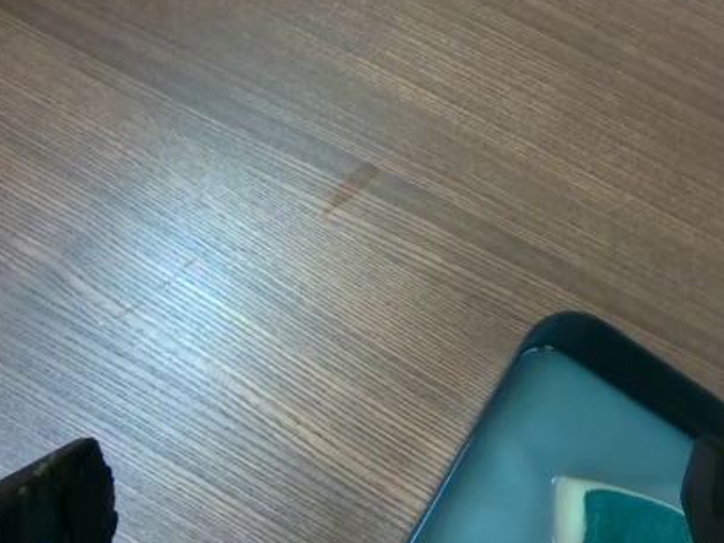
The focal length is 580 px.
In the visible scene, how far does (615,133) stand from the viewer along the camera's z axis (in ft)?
1.026

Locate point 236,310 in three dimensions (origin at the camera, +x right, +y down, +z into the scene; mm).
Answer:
(-58, 18, 274)

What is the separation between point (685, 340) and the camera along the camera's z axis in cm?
27.9

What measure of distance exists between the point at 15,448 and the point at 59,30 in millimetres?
214

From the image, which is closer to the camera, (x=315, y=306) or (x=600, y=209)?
(x=315, y=306)

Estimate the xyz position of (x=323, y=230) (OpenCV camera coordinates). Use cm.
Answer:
(-1.9, -2.0, 28.8)

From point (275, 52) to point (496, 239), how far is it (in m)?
0.159

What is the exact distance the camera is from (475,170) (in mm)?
302

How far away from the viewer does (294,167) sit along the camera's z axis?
0.298 m

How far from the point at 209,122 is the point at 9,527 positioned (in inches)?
10.05

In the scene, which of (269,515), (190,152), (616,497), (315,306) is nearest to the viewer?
(616,497)

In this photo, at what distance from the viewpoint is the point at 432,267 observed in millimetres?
285

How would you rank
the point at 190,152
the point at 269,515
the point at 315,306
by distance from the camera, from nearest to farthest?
the point at 269,515 → the point at 315,306 → the point at 190,152

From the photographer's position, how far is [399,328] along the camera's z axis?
10.81 inches

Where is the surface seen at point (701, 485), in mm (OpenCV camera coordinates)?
(54, 34, 87)

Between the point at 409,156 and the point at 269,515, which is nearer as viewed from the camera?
the point at 269,515

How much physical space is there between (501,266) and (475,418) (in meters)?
0.076

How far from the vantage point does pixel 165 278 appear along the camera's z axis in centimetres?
27.7

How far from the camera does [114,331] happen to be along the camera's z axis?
269 mm

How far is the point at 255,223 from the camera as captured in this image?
287mm

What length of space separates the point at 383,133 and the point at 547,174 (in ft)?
0.299

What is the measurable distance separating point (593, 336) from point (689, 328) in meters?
0.076

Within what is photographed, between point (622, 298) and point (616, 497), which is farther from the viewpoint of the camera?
point (622, 298)
